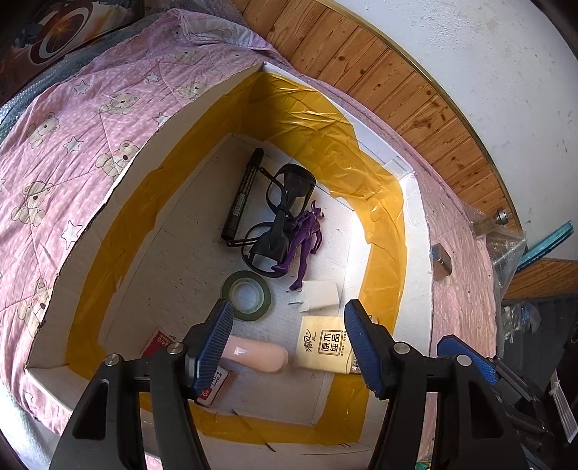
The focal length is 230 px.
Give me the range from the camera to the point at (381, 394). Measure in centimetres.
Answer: around 6 cm
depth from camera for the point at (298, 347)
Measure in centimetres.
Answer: around 21 cm
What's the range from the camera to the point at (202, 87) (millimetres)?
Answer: around 309 mm
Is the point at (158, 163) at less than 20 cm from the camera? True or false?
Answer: true
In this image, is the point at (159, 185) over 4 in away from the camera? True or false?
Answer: true
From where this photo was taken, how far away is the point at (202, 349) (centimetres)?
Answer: around 7 cm
